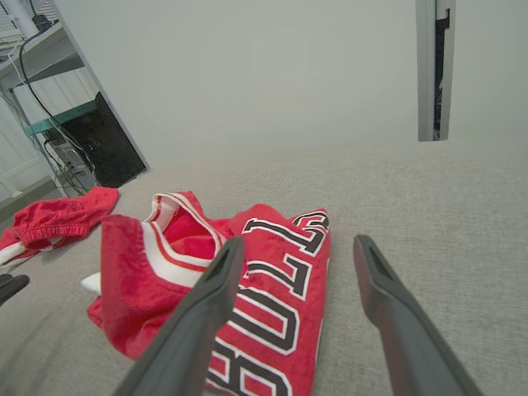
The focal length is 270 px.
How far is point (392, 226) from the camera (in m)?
0.242
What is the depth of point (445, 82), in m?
0.575
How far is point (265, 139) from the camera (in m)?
0.797
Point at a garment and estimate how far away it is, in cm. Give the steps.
Location: (54, 221)
Endpoints: (45, 200), (63, 245)
Size in the image = sqrt((63 - 45)^2 + (245 - 200)^2) = 48 px
Real size: about 6.9 cm
Depth = focal length * real size / size in the image = 270 * 6.9 / 48 = 38.8 cm
